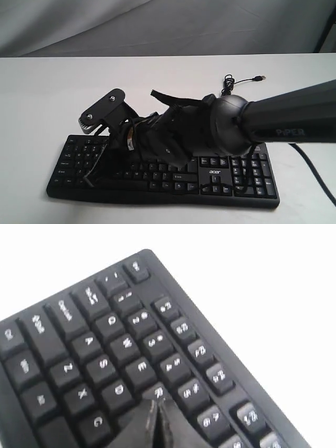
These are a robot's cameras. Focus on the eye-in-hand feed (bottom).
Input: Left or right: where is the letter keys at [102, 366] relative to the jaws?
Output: left
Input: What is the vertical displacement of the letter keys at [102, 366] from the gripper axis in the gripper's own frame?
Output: up: 0.6 cm
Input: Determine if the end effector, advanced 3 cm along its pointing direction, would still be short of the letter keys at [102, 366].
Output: yes
